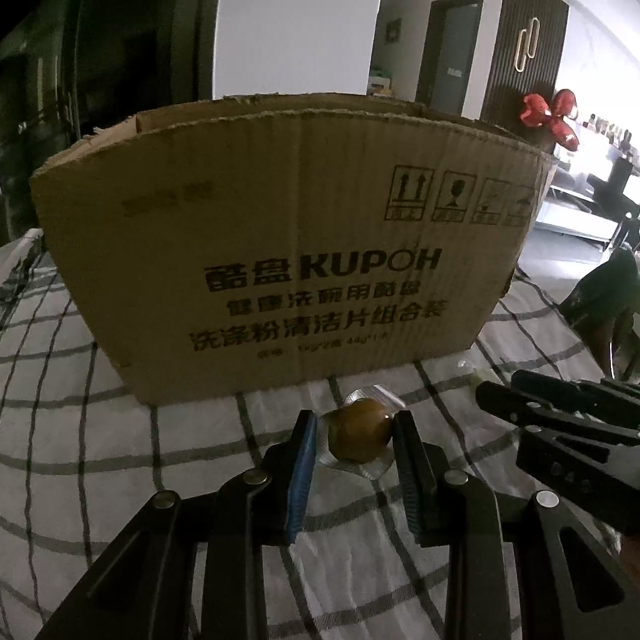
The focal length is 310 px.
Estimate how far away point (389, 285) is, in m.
0.14
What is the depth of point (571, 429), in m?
0.10
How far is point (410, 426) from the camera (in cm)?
10.6
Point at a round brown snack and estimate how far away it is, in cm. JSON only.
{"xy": [359, 434], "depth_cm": 11.8}
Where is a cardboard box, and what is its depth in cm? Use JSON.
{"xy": [233, 243], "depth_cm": 10.3}
